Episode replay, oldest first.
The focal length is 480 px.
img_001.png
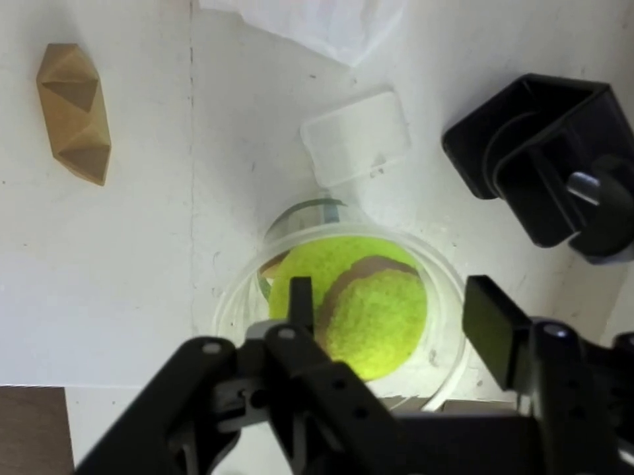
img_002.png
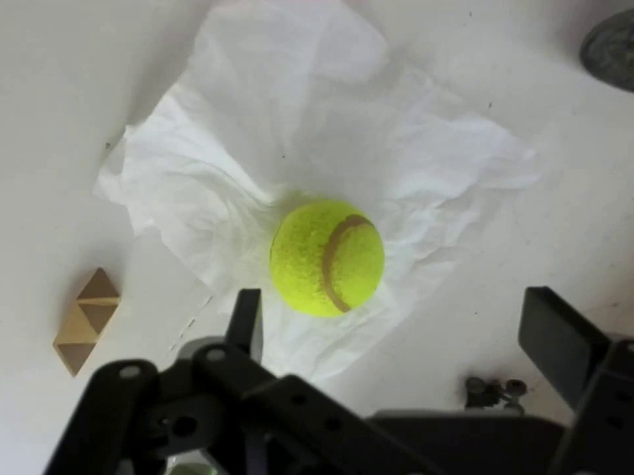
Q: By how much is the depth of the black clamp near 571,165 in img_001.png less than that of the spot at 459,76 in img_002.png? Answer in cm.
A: 8.2 cm
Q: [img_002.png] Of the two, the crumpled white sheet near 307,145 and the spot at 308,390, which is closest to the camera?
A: the spot at 308,390
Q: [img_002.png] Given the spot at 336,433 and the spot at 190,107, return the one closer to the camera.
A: the spot at 336,433
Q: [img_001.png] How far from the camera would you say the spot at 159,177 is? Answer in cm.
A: 25.3 cm
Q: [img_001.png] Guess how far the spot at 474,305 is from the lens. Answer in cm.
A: 15.6 cm
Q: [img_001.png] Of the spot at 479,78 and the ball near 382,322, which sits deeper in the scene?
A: the spot at 479,78
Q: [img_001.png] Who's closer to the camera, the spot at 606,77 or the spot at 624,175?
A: the spot at 624,175
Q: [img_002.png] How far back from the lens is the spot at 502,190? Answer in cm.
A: 29.3 cm
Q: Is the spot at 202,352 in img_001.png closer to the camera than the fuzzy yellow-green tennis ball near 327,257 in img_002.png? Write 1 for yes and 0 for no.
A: 1
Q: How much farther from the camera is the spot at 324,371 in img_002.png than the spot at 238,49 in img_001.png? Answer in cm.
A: 9.2 cm
